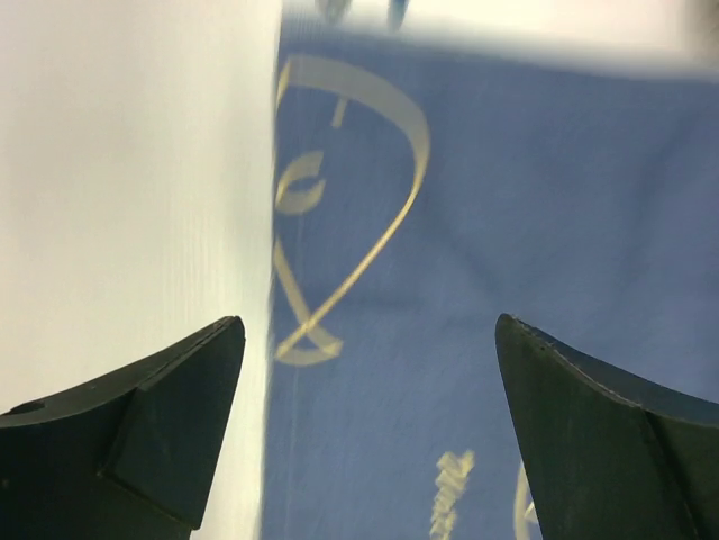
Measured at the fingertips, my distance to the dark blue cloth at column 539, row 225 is 9.0 in.
